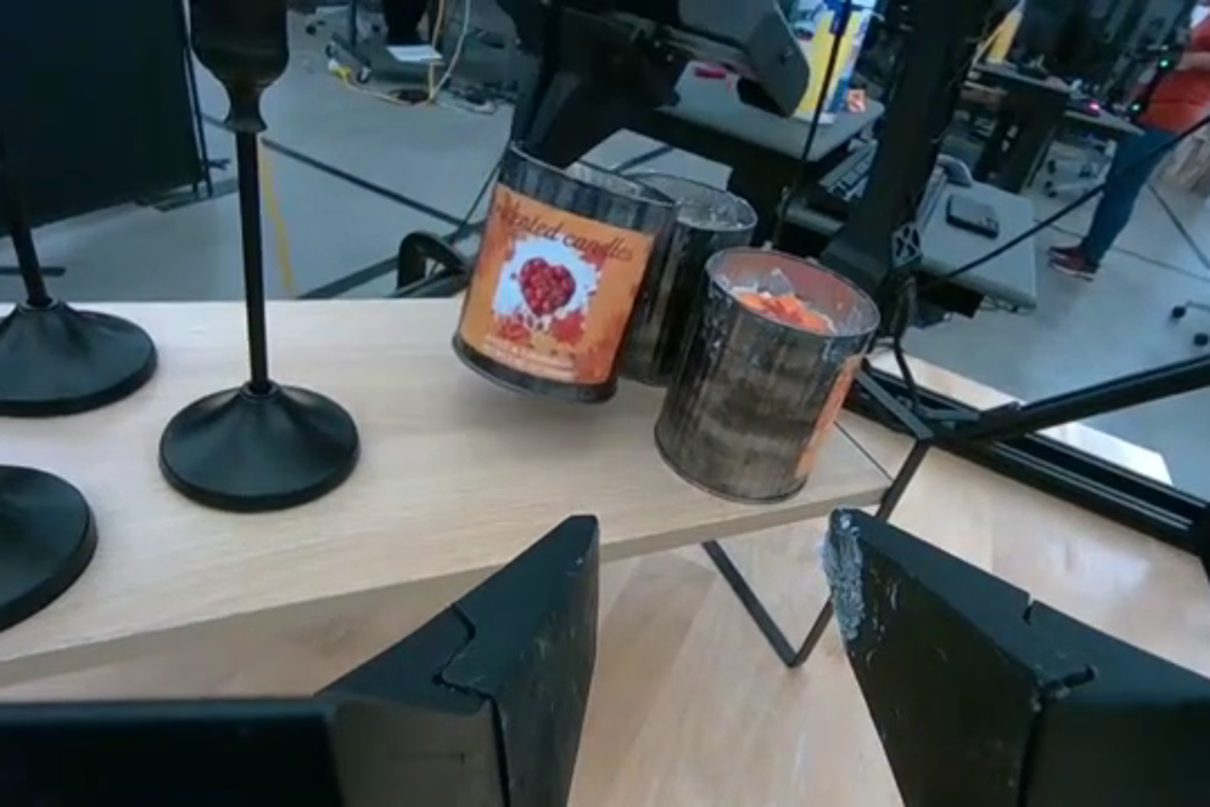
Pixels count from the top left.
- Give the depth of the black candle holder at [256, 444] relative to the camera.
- approximately 0.261 m
